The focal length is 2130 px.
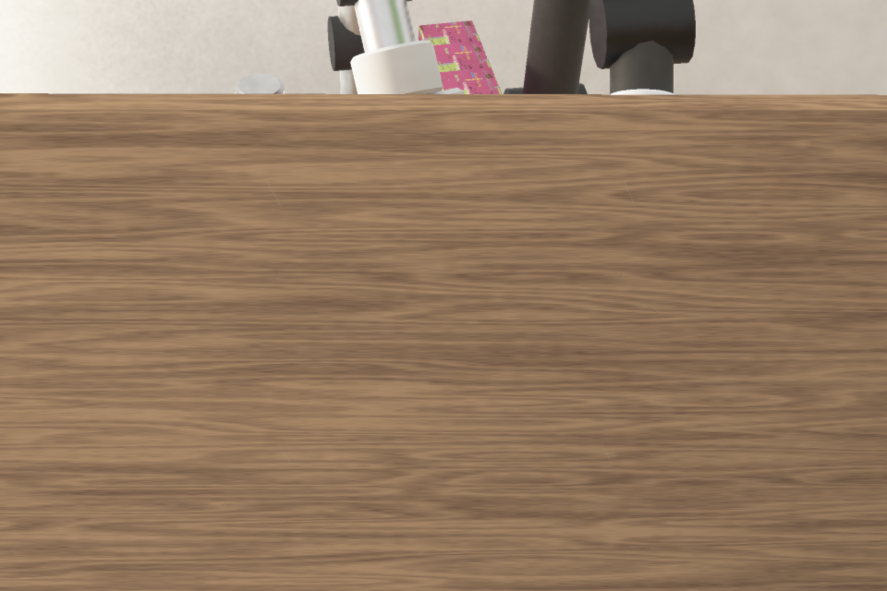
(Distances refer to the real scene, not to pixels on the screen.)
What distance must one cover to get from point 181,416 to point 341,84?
69.3 cm

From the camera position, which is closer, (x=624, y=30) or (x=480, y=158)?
(x=480, y=158)

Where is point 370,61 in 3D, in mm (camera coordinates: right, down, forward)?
(-62, -198, 1804)

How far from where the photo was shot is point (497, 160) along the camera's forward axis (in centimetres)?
154.3

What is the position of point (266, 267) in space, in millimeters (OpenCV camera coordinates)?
(-133, -21, 1600)

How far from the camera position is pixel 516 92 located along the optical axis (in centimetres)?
228.4

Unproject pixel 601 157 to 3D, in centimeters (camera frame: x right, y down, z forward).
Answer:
(11.5, -10.0, 154.3)

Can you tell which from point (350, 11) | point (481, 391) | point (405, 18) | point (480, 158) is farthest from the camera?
point (350, 11)

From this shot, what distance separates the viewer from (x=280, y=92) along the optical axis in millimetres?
2290

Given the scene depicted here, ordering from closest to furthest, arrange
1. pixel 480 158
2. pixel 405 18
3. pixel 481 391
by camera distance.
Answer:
1. pixel 480 158
2. pixel 481 391
3. pixel 405 18

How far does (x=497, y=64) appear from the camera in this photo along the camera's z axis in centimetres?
272.1

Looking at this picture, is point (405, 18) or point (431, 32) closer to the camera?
point (405, 18)

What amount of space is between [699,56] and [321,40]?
481 mm

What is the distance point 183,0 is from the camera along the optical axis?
2652 mm

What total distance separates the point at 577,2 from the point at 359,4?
0.374 metres

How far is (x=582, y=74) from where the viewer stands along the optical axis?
8.969ft

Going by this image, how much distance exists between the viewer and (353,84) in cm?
228.2

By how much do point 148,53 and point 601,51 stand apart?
90.5cm

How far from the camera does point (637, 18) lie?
1.934 m

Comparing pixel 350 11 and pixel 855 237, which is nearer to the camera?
pixel 855 237

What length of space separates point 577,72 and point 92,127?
813 millimetres

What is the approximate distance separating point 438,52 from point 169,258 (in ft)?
2.270

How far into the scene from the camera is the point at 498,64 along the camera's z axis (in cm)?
272.1
